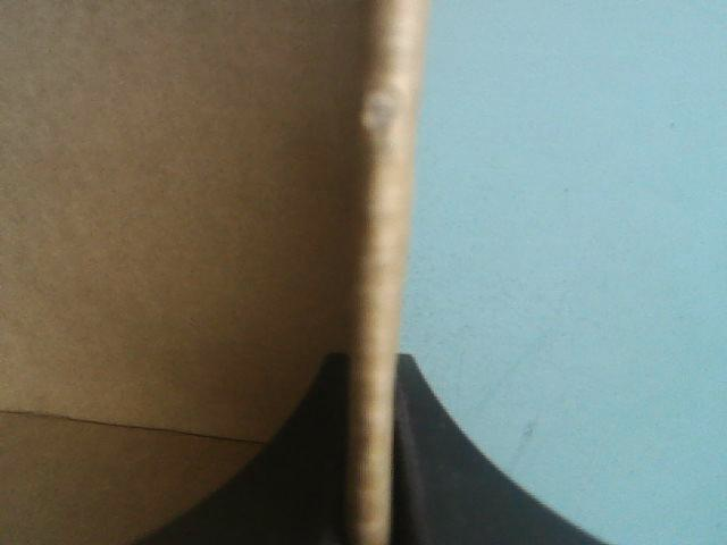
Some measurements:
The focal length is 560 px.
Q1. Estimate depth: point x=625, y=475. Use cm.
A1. 33.7 cm

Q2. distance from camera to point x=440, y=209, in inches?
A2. 13.2 in

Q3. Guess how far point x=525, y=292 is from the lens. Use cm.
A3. 33.9 cm

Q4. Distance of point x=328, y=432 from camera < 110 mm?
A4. yep

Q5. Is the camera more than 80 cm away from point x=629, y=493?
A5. nope

